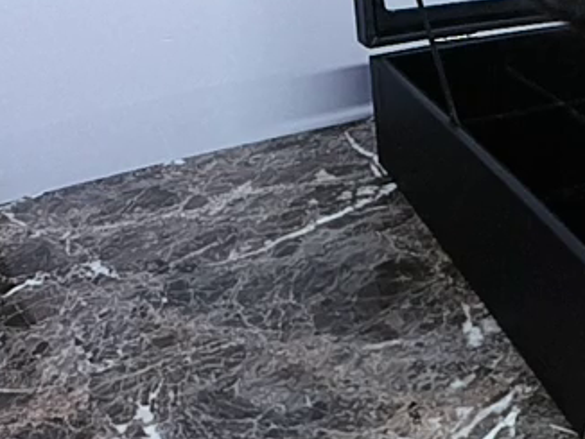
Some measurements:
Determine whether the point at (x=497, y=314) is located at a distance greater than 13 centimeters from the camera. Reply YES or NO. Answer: YES.
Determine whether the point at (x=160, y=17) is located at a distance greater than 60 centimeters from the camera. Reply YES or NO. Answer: NO.
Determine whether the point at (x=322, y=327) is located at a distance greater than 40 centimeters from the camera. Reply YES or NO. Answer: NO.
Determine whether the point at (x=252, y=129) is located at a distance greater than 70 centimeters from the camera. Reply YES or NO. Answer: NO.
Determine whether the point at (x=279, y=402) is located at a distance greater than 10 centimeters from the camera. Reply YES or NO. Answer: YES.
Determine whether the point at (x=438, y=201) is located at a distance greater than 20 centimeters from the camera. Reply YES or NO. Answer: YES.
